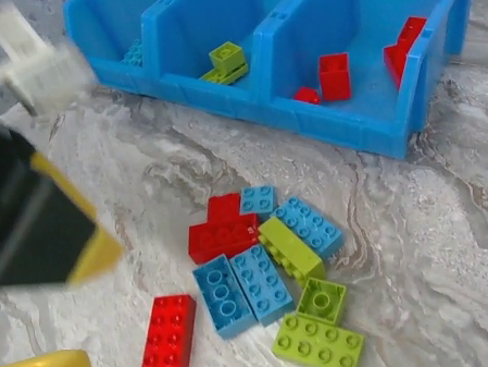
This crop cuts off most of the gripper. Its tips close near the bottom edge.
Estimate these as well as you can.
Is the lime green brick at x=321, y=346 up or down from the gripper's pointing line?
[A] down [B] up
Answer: A
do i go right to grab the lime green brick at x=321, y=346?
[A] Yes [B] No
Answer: A
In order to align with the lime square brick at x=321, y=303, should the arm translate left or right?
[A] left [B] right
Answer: B
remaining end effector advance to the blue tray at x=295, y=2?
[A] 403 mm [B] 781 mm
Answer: A
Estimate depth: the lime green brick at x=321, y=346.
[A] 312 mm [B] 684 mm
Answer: A
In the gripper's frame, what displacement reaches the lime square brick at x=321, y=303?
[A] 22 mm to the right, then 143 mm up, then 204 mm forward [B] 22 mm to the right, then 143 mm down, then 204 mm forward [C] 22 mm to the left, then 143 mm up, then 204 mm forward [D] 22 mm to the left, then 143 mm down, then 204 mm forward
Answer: B
